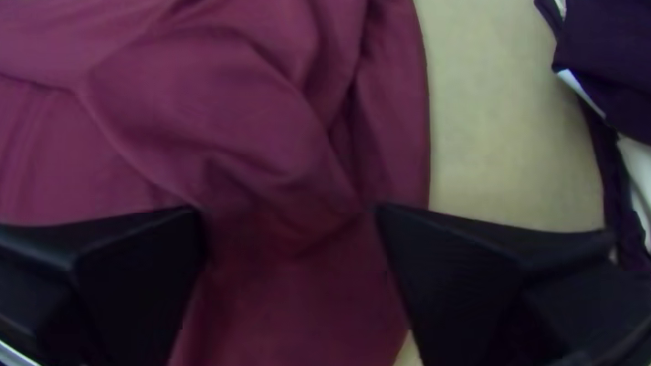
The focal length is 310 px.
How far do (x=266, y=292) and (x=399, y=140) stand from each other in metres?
0.094

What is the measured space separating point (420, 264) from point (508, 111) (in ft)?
0.443

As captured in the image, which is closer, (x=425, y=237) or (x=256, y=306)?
(x=425, y=237)

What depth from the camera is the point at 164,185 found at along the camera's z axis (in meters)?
0.128

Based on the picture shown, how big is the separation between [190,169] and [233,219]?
0.094 ft

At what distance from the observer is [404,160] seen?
0.146 meters

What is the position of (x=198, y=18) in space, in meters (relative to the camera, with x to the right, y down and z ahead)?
(-0.071, -0.090, 0.147)

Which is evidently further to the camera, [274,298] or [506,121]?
[506,121]

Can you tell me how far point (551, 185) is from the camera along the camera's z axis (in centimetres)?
15.2

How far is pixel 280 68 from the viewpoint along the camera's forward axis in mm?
139

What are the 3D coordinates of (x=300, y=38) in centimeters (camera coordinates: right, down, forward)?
(-1.2, -7.1, 14.2)

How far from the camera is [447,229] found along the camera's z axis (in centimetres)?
7.1

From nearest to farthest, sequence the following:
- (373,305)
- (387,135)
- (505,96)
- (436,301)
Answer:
(436,301) < (373,305) < (387,135) < (505,96)

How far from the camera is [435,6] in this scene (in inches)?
7.57

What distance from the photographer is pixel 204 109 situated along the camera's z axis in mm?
132

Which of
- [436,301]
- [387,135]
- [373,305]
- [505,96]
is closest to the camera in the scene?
[436,301]

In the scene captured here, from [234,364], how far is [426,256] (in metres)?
0.099

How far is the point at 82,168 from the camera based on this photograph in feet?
0.467

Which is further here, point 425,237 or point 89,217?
point 89,217

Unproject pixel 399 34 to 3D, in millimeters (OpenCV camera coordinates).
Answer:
(46, -87, 168)

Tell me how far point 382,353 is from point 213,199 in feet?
0.322

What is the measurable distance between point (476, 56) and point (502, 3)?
0.082 meters

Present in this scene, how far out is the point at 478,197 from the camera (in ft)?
0.492
